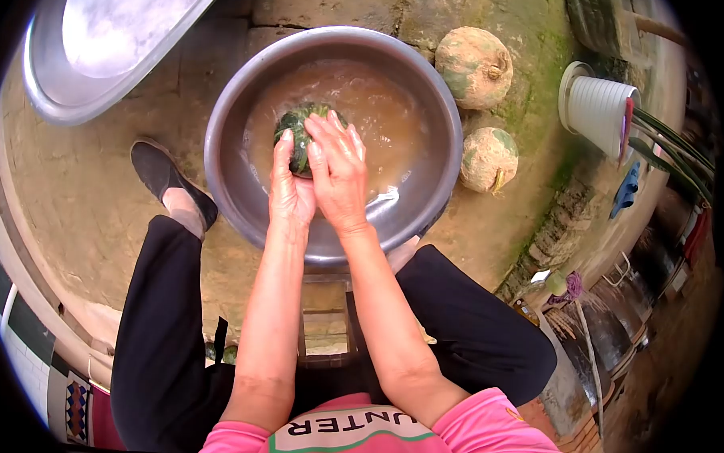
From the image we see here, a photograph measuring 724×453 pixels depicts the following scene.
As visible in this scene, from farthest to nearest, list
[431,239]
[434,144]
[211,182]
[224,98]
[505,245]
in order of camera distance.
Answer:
[505,245] > [431,239] > [434,144] > [211,182] > [224,98]

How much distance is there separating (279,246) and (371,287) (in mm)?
128

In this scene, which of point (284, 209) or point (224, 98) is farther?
point (284, 209)

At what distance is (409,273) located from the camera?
427 millimetres

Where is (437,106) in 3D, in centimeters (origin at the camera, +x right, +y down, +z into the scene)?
(11.3, -17.5, 31.9)

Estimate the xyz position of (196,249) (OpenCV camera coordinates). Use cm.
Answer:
(-25.9, 4.0, 32.2)

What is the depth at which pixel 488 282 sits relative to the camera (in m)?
0.870

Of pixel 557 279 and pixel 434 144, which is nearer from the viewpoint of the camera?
pixel 434 144

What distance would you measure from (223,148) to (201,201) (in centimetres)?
14.2

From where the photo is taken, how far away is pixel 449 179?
15.07 inches

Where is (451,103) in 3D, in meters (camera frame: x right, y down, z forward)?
(0.128, -0.172, 0.299)

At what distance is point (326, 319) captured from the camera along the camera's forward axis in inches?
30.42

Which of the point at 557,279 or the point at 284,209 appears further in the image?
the point at 557,279

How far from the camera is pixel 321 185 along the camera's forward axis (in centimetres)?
29.3

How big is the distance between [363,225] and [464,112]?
0.323 meters

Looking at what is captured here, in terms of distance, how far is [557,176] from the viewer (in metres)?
0.591

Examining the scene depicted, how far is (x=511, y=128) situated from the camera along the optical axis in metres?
0.463

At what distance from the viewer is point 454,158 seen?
0.361 metres

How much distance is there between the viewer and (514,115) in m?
0.440

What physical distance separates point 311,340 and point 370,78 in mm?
860

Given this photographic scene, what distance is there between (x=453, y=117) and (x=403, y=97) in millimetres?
91

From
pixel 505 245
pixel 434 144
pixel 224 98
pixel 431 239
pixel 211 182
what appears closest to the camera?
pixel 224 98

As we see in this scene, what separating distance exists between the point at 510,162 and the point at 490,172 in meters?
0.054
